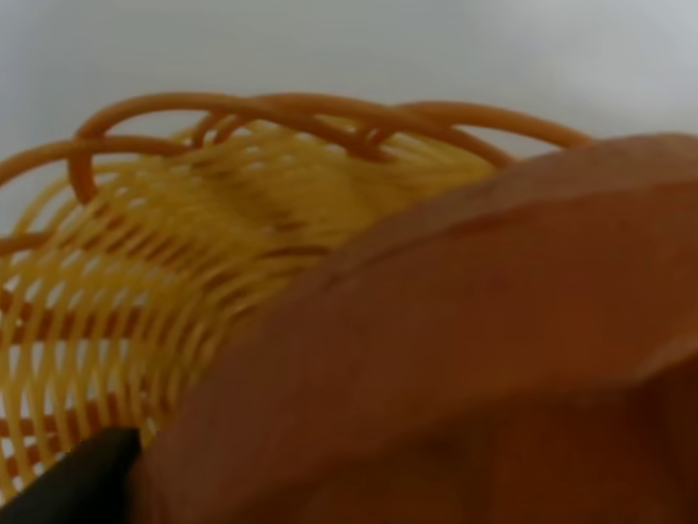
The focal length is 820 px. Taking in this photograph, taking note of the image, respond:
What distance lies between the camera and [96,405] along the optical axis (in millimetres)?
166

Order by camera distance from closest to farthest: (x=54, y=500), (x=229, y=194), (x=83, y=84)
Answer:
(x=54, y=500), (x=229, y=194), (x=83, y=84)

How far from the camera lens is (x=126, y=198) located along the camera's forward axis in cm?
14.9

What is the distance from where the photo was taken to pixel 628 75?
0.514 feet

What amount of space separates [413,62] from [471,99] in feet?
0.046

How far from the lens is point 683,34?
153mm

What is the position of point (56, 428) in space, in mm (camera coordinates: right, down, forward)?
(-56, 32, 161)

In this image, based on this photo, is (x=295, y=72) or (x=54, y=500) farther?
(x=295, y=72)

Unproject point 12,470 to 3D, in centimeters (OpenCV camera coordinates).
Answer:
(-6.3, 3.9, 15.7)

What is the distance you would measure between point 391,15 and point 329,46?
0.014 metres

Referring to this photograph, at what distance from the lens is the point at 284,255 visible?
16.2 centimetres

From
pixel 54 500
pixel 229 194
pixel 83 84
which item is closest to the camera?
pixel 54 500

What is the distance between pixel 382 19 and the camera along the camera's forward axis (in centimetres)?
16.6

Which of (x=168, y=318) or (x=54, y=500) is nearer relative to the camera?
(x=54, y=500)

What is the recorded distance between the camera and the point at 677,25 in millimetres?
153

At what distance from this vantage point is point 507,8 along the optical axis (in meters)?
0.160

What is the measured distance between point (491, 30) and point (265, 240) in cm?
6.0

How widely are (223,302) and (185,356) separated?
14mm

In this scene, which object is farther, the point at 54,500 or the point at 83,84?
the point at 83,84

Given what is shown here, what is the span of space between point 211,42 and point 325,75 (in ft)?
0.083

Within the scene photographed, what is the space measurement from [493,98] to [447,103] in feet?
0.033

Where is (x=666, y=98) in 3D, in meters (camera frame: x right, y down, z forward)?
(0.060, -0.031, 0.156)

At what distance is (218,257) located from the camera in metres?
0.162
